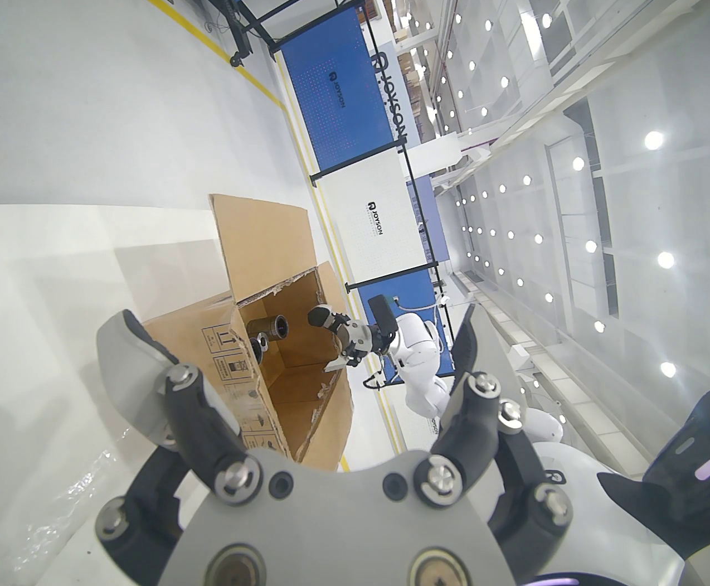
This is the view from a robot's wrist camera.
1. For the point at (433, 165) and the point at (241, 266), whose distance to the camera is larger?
the point at (433, 165)
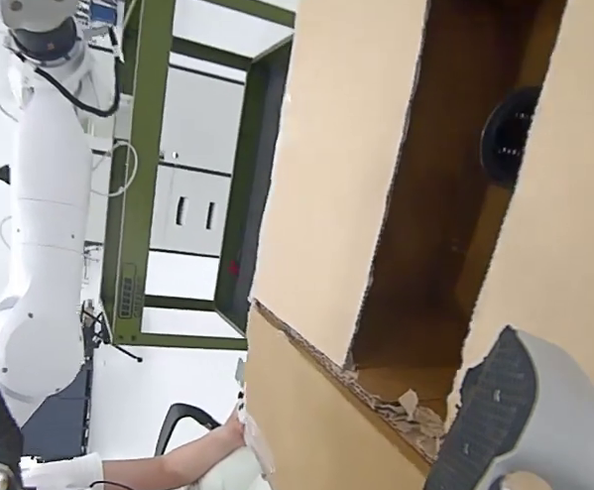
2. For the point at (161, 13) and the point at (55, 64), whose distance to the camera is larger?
the point at (161, 13)
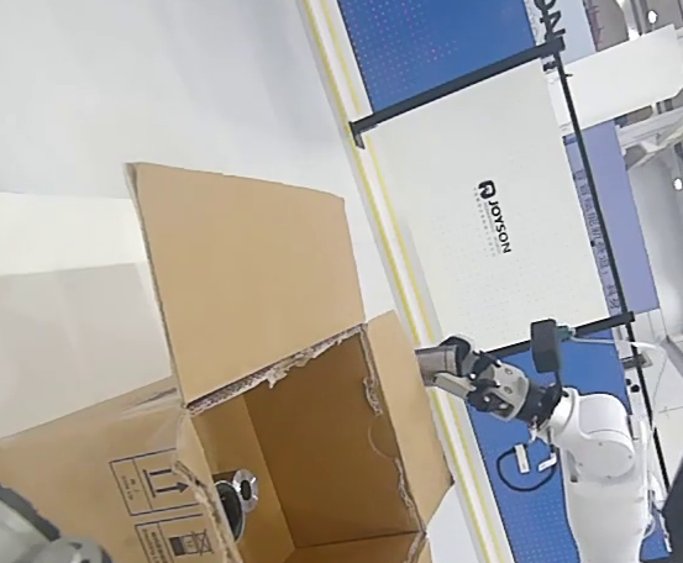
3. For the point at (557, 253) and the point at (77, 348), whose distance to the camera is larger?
the point at (557, 253)
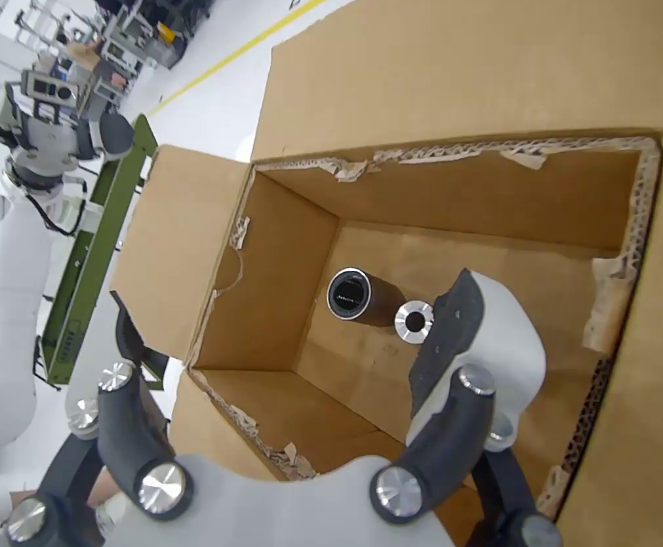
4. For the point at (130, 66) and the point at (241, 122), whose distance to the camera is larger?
the point at (130, 66)
